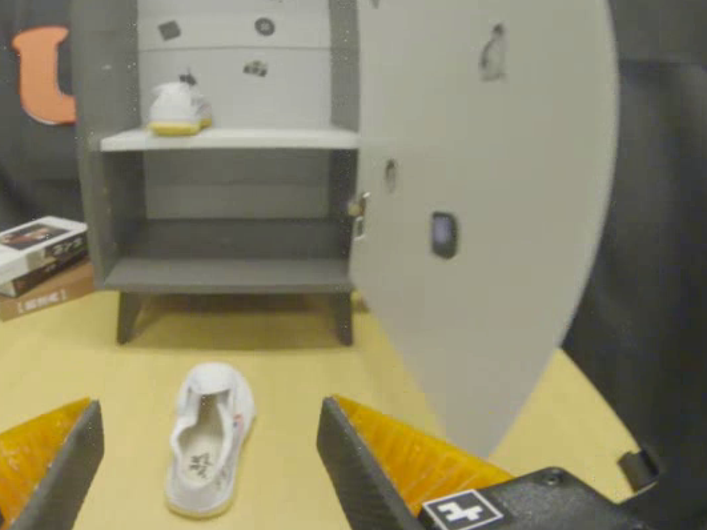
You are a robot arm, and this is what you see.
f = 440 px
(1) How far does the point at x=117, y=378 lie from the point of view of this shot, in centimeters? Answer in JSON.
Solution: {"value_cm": 23.9}
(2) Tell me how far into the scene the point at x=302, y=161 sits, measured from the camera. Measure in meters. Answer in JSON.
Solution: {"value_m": 0.354}
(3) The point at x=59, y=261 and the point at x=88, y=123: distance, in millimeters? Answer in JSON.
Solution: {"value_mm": 181}
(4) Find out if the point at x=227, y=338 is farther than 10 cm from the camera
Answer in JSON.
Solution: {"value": true}
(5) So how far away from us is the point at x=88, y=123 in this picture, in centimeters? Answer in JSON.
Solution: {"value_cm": 19.1}
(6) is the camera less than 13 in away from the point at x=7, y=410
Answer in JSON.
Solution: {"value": true}
